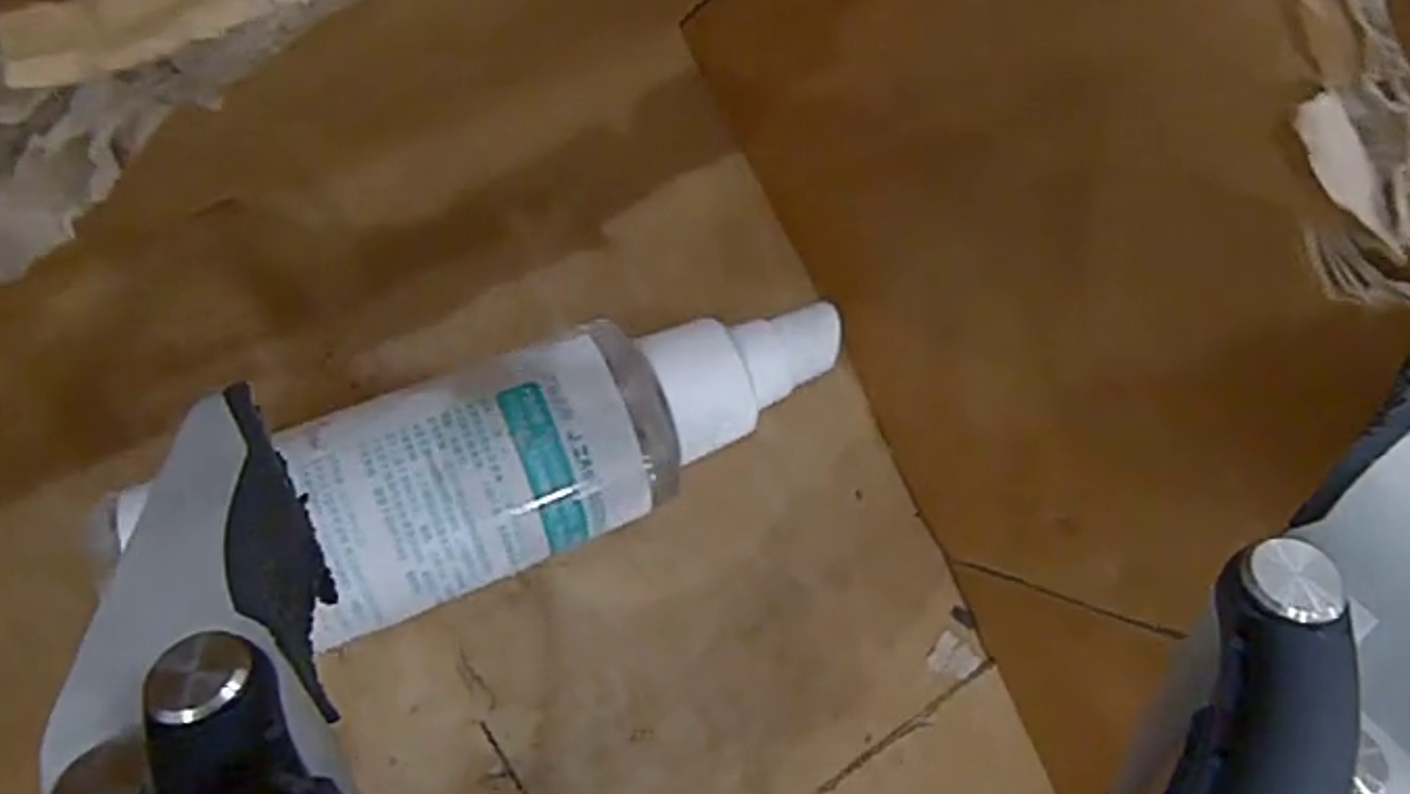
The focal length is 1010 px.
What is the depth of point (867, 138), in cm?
18.6
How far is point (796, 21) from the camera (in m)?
0.18
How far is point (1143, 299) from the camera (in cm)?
14.6
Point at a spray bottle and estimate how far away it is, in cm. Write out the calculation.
Position in the image: (448, 485)
Edge pixels: (526, 349), (597, 534)
Apparent size = √((597 − 526)² + (534 − 349)²) = 198 px
Physical size ≈ 3.6 cm
Distance from the camera = focal length × physical size ÷ apparent size = 1010 × 3.6 ÷ 198 = 18.4 cm
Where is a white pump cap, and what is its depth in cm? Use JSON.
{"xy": [717, 379], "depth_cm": 19.6}
